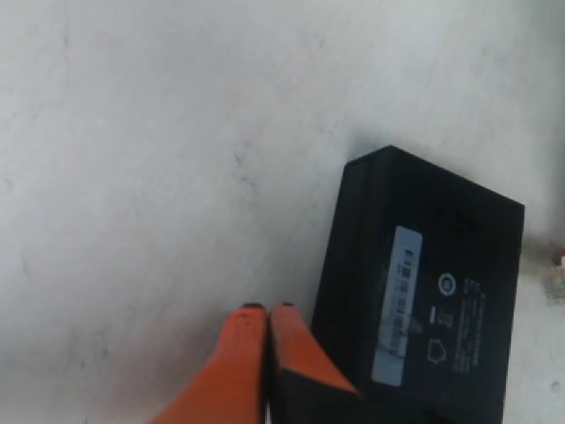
The TCP must translate sideways to align with the black network box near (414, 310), by 0.04 m to the right.
In this image, the depth of the black network box is roughly 0.12 m.
